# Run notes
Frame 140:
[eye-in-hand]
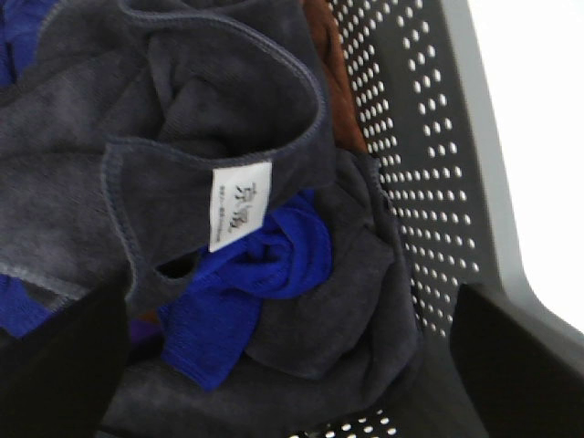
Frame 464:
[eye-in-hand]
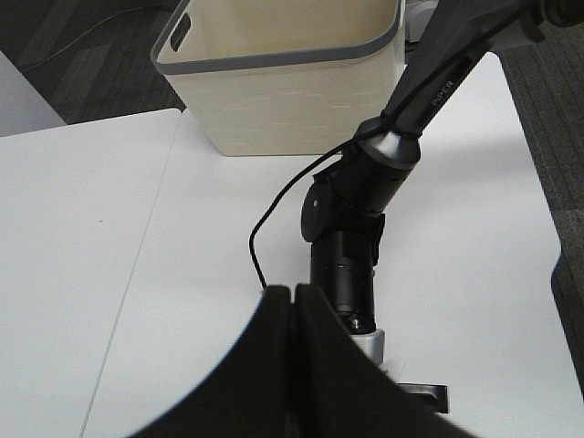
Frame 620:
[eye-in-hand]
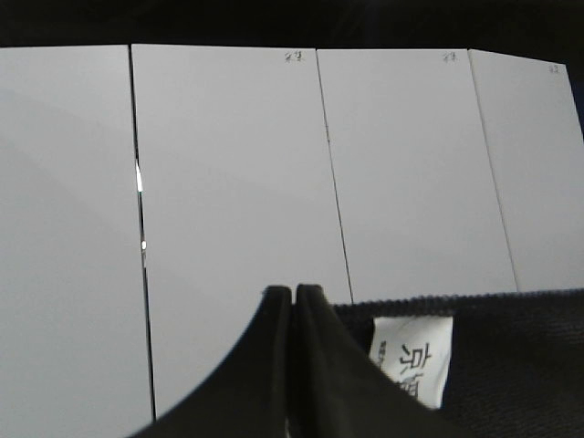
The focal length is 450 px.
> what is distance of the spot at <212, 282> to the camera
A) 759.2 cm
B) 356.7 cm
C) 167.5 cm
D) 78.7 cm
D) 78.7 cm
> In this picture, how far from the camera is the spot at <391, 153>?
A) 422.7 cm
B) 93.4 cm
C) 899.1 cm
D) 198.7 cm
B) 93.4 cm
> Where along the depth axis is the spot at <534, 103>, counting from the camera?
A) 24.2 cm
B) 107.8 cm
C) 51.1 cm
B) 107.8 cm
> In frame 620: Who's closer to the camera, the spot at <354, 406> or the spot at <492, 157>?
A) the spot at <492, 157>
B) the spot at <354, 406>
B) the spot at <354, 406>
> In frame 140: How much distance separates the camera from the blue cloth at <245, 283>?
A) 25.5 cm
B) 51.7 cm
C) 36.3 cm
A) 25.5 cm
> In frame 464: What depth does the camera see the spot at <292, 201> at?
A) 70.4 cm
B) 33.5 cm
A) 70.4 cm
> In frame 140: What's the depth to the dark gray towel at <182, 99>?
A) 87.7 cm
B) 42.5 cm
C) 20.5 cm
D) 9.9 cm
C) 20.5 cm
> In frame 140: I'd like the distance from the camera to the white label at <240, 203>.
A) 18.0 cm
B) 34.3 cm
A) 18.0 cm
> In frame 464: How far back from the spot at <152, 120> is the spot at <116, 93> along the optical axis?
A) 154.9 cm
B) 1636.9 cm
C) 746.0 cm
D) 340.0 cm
A) 154.9 cm
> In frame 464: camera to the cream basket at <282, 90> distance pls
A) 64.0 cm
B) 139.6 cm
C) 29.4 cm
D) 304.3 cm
A) 64.0 cm
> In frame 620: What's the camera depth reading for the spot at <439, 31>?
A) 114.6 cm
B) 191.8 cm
B) 191.8 cm
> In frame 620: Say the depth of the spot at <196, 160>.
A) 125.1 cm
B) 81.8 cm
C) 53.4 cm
B) 81.8 cm
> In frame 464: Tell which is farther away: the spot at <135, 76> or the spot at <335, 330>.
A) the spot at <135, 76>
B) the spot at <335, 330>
A) the spot at <135, 76>
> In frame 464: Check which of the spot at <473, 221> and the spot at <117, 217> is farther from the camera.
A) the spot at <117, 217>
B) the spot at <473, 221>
A) the spot at <117, 217>
